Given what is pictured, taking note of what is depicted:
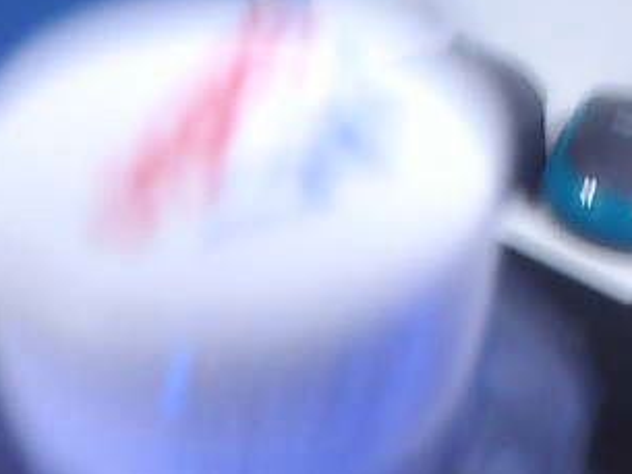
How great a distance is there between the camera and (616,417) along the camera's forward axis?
0.231 m

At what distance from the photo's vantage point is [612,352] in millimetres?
245

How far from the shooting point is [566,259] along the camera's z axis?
0.312 m

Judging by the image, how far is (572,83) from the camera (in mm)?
391

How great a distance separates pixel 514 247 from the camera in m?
0.275

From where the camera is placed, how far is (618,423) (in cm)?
22.9

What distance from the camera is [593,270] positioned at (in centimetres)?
31.0
